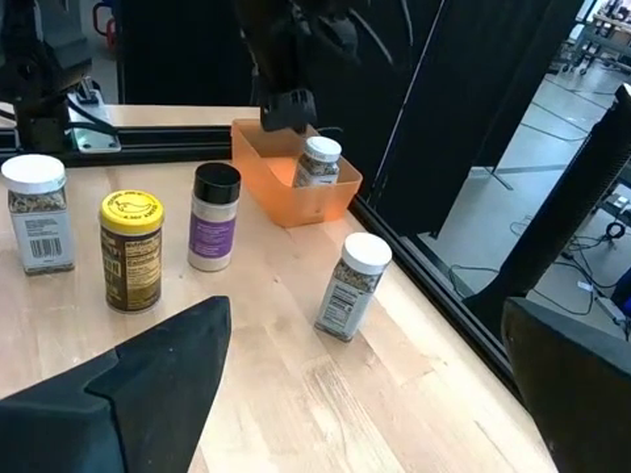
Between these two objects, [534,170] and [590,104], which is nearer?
[534,170]

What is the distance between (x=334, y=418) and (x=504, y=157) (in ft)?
11.100

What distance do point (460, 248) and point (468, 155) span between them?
50.2cm

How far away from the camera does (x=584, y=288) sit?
84.21 inches

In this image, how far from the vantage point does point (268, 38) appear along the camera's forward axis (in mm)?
419

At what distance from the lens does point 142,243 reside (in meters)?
0.353

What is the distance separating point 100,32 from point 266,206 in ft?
10.057

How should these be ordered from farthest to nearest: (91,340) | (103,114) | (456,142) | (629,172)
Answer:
(629,172)
(456,142)
(103,114)
(91,340)

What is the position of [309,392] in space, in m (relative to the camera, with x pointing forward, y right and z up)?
(0.377, -0.005, -0.139)

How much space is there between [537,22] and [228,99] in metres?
1.168

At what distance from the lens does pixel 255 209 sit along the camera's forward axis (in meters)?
0.573

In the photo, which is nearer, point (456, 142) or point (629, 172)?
point (456, 142)

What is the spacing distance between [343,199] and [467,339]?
0.765 feet

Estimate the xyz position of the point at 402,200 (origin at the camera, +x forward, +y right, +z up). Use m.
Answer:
(1.874, 0.388, 0.159)

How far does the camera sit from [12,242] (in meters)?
0.432

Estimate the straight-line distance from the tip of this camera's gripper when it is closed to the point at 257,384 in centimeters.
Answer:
29.3

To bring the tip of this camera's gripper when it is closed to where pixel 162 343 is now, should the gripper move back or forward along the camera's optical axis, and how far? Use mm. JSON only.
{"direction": "back", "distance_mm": 33}

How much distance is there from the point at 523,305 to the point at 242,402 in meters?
0.308

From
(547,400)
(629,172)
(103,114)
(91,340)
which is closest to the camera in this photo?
(547,400)

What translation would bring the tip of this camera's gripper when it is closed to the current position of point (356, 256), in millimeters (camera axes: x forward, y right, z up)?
(266, 23, 1)

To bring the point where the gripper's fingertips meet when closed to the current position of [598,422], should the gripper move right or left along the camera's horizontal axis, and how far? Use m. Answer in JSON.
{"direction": "right", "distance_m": 0.035}

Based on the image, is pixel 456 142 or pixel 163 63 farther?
pixel 456 142

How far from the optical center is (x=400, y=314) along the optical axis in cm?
48.1

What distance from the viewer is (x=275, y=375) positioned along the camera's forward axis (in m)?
0.384

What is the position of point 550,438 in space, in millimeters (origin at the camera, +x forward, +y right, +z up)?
(84, 48, -41)

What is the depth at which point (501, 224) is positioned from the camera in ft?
8.076

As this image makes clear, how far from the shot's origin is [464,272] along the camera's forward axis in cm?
199.9
